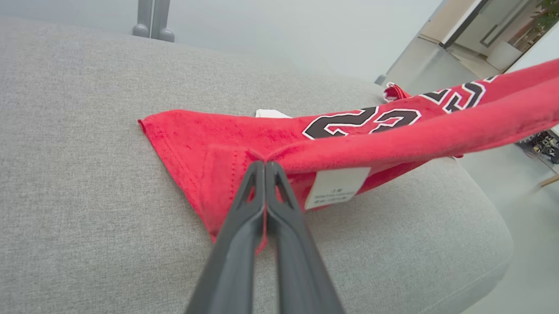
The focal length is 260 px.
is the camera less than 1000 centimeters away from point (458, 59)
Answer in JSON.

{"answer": true}

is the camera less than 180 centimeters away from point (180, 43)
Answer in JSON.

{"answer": true}

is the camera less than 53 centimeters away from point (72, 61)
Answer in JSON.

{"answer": true}

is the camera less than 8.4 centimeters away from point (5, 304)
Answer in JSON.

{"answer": false}

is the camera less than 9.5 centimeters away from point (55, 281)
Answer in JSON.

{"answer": false}

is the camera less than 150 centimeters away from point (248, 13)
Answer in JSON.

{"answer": true}

